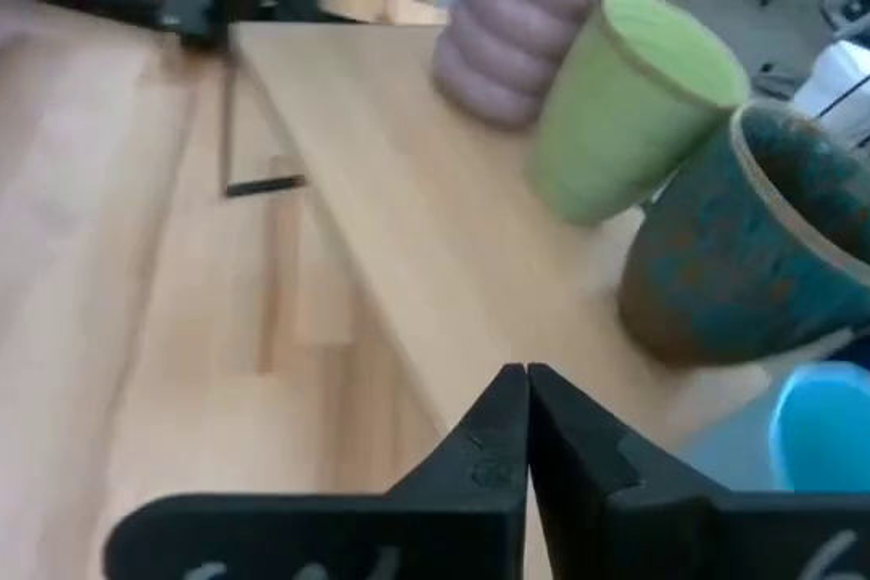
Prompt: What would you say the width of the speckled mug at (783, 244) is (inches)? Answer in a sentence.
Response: The speckled mug at (783, 244) measures 3.5 in across.

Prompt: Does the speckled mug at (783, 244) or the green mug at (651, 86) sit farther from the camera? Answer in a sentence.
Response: Of the speckled mug at (783, 244) and the green mug at (651, 86), the one with the larger depth is the green mug.

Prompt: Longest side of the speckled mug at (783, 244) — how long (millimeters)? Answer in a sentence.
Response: The estimated length of the speckled mug at (783, 244) is 128 mm.

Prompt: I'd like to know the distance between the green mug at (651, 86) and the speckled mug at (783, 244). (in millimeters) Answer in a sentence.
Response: The green mug at (651, 86) and the speckled mug at (783, 244) are 88 mm apart.

